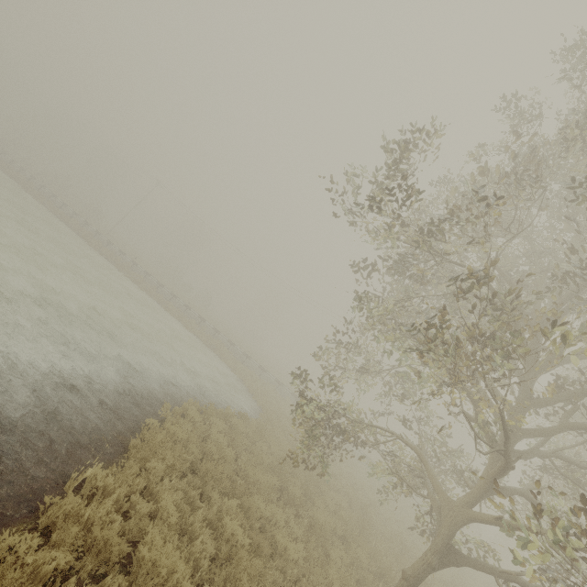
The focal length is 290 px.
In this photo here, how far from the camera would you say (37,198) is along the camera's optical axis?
29.3 m

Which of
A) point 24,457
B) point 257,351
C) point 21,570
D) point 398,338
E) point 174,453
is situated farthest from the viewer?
point 257,351

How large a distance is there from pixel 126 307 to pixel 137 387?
10.8 m

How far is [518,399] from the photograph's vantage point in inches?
323

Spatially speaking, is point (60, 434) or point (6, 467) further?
point (60, 434)

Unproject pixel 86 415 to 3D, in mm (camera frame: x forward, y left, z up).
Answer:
(6734, 4746, -2809)

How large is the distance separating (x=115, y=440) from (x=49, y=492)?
6.90ft

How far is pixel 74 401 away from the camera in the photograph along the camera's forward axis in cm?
692

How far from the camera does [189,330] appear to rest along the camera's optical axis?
25141 mm

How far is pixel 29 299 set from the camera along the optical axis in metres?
10.3

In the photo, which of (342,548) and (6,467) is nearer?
(6,467)

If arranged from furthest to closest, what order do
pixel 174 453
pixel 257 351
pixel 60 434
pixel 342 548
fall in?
1. pixel 257 351
2. pixel 342 548
3. pixel 174 453
4. pixel 60 434

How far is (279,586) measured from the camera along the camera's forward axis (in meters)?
5.76

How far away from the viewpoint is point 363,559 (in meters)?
8.71

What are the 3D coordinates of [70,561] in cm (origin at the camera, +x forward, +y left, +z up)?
(375, 286, -343)

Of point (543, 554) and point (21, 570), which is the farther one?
point (543, 554)

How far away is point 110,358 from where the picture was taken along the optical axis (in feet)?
33.9

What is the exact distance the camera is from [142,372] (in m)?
11.1

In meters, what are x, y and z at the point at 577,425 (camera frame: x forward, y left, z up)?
(7.16, -6.93, -3.21)

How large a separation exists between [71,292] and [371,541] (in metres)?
17.0

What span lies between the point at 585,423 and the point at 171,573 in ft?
30.6

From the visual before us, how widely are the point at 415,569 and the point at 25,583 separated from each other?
794 centimetres
